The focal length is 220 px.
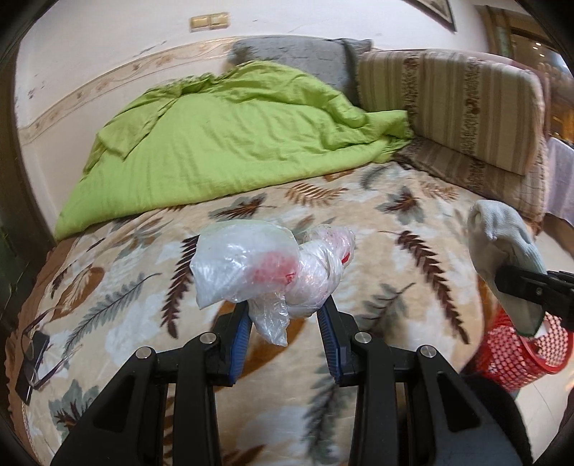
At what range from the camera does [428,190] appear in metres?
0.492

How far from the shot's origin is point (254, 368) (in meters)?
0.199

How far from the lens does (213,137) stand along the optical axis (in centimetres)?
58.7

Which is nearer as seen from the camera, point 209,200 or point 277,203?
point 277,203

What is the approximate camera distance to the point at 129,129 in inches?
19.52

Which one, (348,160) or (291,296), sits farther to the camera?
(348,160)

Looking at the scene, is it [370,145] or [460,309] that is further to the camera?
[370,145]

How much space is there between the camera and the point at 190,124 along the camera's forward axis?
1.857 feet

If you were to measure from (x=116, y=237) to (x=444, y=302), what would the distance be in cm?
67.0

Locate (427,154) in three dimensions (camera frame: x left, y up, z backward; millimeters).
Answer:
(-497, 296, -617)

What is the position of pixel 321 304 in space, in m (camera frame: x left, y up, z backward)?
(-0.017, -0.032, -0.102)

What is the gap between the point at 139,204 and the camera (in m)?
0.491

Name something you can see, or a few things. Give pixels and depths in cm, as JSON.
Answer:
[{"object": "crumpled bag", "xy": [265, 269], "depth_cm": 8.4}, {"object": "green quilt", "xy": [233, 143], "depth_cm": 60.3}]

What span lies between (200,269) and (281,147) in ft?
2.089

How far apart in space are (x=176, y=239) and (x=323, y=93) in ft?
2.350

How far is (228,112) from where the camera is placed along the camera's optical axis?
0.636 meters

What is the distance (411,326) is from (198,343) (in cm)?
24.2

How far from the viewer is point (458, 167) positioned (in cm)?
52.5
